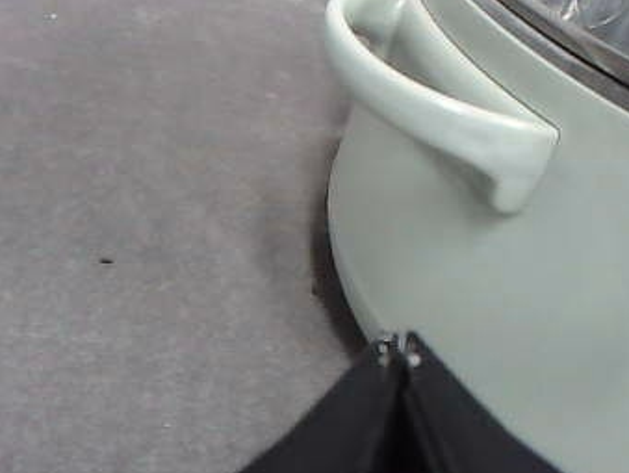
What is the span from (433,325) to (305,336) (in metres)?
0.056

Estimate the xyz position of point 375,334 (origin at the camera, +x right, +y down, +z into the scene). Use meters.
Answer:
(0.020, 0.033, 0.280)

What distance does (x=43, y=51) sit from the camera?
1.304ft

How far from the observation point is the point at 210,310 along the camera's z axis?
0.292m

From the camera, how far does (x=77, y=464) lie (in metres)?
0.239

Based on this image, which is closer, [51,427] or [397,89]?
[397,89]

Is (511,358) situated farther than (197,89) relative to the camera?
No

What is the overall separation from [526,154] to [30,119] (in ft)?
0.742

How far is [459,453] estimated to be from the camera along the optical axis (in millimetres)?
92

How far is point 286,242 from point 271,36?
0.176 metres

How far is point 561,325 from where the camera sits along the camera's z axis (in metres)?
0.215

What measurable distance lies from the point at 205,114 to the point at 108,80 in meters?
0.046

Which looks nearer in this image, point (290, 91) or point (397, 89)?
point (397, 89)

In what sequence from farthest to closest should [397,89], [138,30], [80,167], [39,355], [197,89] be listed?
[138,30]
[197,89]
[80,167]
[39,355]
[397,89]

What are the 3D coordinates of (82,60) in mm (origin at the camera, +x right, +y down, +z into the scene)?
(-107, -82, 399)

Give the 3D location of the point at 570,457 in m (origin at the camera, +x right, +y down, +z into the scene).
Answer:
(0.070, 0.061, 0.230)

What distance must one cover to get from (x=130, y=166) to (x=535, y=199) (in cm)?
18.8

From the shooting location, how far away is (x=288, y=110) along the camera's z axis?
15.97 inches

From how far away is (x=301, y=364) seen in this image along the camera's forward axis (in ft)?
0.923

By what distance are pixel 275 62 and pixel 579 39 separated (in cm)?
26.2

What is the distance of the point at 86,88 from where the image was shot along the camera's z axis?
38.1 cm

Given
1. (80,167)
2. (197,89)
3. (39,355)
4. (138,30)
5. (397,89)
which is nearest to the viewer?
(397,89)

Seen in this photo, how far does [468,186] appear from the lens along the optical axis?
227mm
